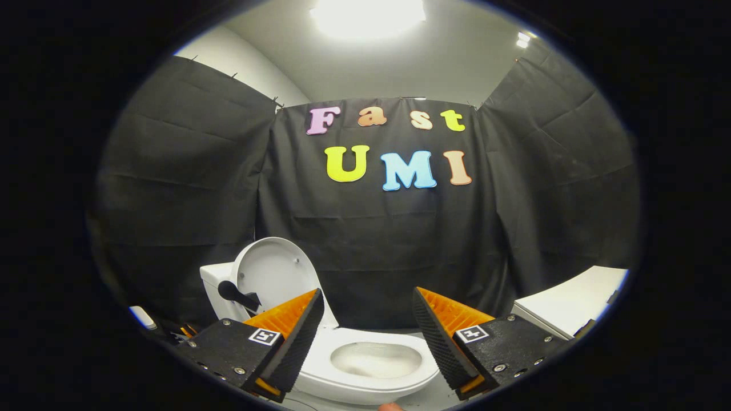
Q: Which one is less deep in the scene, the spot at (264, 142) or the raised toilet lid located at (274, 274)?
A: raised toilet lid located at (274, 274)
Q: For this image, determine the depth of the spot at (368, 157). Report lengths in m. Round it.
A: 1.33
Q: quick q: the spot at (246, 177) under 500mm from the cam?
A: No.
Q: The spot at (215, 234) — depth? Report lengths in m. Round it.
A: 0.82
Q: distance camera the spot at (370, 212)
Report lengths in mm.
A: 1215
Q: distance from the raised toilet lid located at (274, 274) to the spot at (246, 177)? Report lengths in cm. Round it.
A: 101
